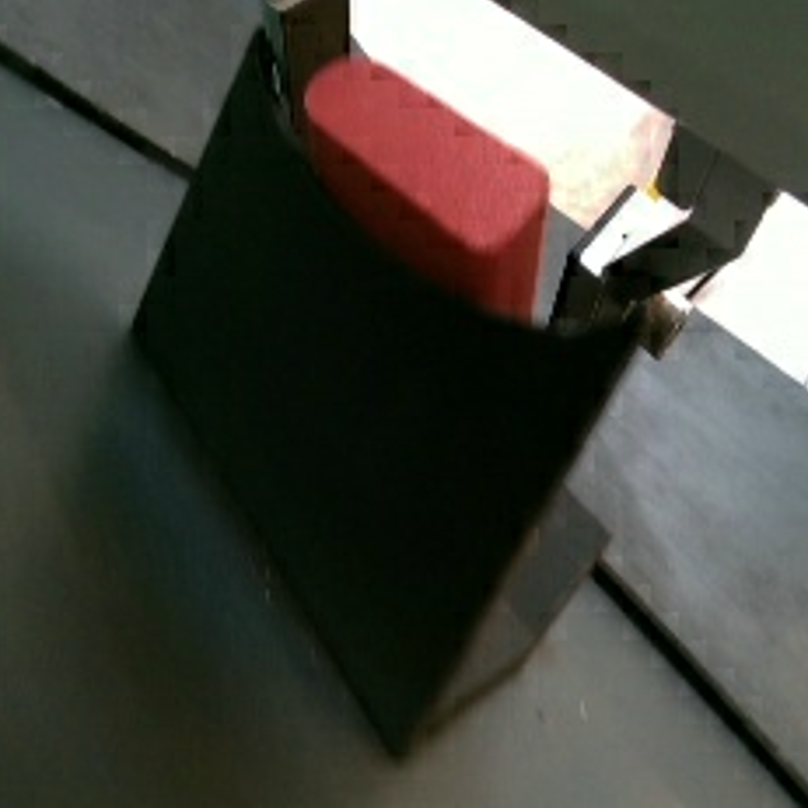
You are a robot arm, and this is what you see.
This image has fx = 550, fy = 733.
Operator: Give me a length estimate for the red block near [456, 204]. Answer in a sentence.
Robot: I make the red block near [456, 204] about 6.0 centimetres.
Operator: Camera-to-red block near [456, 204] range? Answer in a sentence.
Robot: The camera is 10.9 centimetres from the red block near [456, 204].
